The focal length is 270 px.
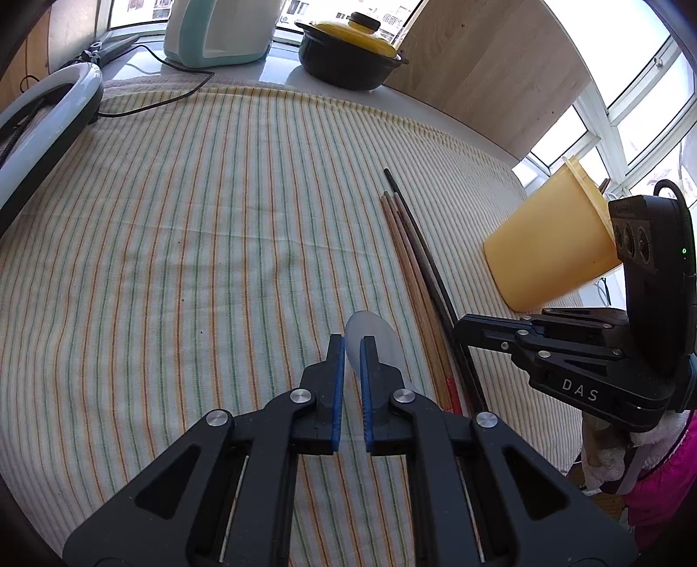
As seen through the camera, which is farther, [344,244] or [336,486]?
[344,244]

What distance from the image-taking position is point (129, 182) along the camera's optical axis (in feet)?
0.422

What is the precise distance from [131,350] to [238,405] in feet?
0.200

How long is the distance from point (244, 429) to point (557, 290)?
260 millimetres

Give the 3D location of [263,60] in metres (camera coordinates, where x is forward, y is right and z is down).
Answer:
(0.291, -0.130, -0.324)

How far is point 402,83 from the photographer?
424mm

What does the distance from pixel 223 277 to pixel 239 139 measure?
4.98 inches

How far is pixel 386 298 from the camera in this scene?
0.178 m

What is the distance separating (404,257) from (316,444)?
0.515 ft

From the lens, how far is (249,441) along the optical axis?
0.207ft

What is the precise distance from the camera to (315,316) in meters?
0.150

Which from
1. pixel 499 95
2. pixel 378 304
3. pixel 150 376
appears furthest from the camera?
pixel 499 95

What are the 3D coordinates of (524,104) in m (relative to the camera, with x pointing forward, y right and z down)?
(0.475, 0.448, -0.444)

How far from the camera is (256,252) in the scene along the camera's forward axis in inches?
5.99

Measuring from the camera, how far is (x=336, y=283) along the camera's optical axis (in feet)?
0.545

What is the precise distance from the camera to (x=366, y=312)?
0.536 ft

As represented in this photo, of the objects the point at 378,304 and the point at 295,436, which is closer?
the point at 295,436

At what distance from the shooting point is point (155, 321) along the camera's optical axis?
0.108m

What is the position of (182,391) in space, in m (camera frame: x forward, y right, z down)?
(0.100, -0.079, 0.054)

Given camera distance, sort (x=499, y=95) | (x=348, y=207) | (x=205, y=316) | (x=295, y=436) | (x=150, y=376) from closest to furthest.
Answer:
1. (x=295, y=436)
2. (x=150, y=376)
3. (x=205, y=316)
4. (x=348, y=207)
5. (x=499, y=95)

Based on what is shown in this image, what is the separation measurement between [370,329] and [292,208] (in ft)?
0.317

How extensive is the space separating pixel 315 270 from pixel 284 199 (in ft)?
0.189
